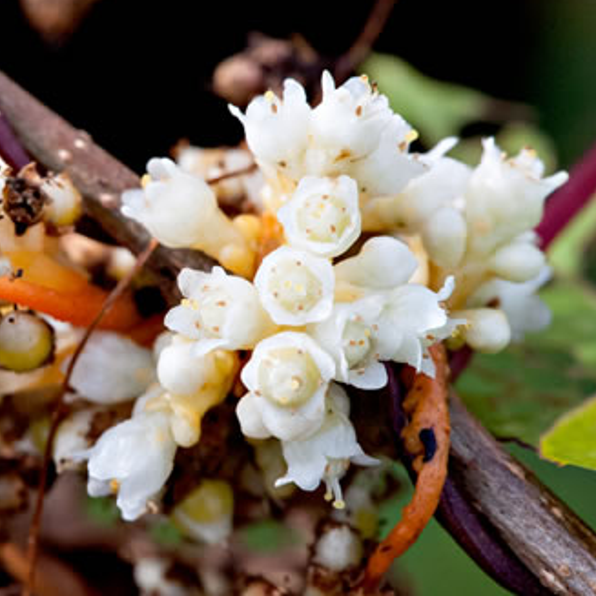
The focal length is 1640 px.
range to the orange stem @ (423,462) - 6.0 centimetres.
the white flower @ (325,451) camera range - 6.0 centimetres.
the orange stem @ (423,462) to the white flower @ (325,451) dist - 0.4 centimetres.
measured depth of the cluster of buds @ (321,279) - 5.9 centimetres.
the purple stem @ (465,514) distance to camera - 6.0 centimetres.
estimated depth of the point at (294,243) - 6.0 centimetres.
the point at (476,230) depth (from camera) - 6.6 centimetres.
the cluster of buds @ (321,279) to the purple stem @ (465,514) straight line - 1.0 centimetres.
